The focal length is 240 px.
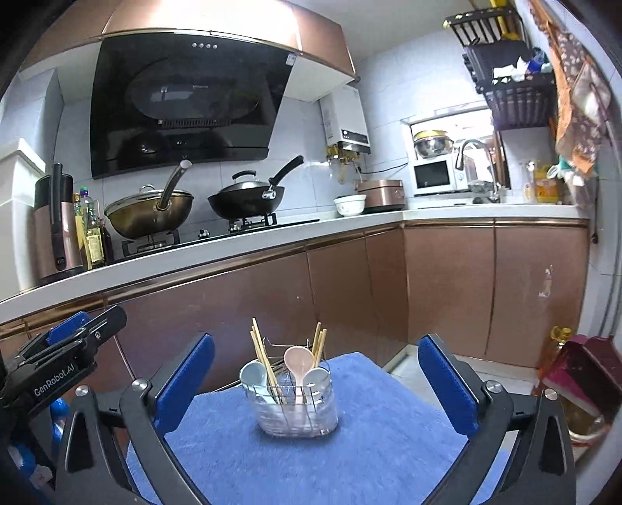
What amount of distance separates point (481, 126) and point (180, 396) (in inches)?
69.62

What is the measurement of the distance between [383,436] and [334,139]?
5.185 feet

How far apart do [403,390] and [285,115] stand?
153.0 cm

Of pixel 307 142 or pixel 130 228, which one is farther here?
pixel 307 142

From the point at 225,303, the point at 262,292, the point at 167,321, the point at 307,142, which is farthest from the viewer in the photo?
the point at 307,142

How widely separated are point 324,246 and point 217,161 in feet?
2.45

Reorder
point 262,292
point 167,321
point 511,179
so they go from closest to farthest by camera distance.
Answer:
point 167,321, point 262,292, point 511,179

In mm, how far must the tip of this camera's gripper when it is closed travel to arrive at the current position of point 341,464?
312

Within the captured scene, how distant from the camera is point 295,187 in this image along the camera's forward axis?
1.37 metres

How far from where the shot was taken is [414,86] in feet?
4.19

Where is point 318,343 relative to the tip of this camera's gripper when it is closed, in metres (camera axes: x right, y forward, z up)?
(0.001, 0.246, -0.092)

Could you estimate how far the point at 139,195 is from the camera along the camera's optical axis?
0.52 m

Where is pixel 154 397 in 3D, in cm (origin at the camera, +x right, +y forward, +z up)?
(-5.7, 6.0, -4.7)

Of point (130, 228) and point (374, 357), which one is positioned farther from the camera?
point (374, 357)

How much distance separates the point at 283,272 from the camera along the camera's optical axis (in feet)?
2.19

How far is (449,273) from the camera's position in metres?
0.97

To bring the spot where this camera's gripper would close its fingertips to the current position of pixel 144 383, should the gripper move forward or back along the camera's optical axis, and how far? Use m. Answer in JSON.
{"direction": "back", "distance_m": 0.065}

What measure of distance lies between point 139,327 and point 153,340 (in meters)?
0.04

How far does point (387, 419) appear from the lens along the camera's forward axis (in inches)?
14.03

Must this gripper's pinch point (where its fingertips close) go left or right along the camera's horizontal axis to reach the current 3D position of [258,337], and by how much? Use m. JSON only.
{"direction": "left", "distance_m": 0.100}

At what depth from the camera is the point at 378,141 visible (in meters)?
1.63

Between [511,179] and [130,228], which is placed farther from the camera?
[511,179]

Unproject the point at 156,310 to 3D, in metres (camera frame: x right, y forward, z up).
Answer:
(-0.355, 0.441, -0.102)

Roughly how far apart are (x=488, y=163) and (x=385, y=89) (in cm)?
98.2

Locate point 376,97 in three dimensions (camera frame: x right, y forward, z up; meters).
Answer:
(0.471, 1.519, 1.328)

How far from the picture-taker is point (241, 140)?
1014 mm

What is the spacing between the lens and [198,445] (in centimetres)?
31.1
